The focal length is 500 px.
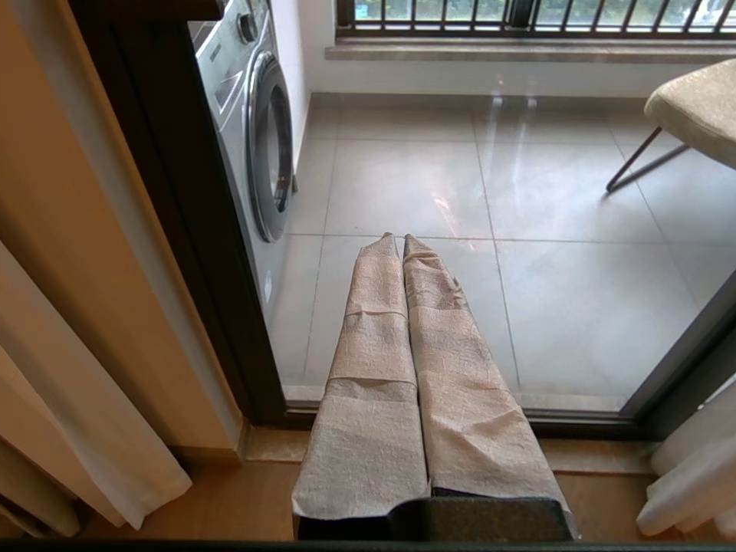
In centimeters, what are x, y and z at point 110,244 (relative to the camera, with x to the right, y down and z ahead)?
(-33.3, -4.0, 64.6)

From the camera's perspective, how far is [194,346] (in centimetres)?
89.7

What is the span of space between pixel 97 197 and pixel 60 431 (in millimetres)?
419

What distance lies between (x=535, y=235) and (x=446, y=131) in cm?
64.2

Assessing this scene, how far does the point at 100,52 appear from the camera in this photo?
539 mm

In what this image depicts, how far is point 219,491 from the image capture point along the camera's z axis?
3.833 feet

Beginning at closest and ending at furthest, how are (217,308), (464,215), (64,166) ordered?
1. (64,166)
2. (217,308)
3. (464,215)

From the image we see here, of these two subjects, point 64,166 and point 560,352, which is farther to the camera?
point 560,352

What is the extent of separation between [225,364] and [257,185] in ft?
1.319

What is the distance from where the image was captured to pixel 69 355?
717 mm

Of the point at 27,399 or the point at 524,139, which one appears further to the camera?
the point at 524,139

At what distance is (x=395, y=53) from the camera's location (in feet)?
6.675

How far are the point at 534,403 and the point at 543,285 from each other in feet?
1.372

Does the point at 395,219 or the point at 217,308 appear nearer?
the point at 217,308

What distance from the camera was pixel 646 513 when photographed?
42.66 inches

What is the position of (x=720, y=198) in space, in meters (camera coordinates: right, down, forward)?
(1.270, -0.280, 1.817)

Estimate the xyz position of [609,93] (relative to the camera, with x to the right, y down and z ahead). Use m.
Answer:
(1.007, -0.757, 2.109)

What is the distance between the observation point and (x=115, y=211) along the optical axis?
24.11 inches

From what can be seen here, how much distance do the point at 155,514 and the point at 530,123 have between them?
1944mm

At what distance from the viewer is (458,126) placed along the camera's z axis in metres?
2.115

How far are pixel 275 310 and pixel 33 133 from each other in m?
1.028

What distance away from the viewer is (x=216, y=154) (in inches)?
25.81

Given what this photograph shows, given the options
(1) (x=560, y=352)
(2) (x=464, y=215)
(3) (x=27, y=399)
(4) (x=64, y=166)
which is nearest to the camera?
(4) (x=64, y=166)
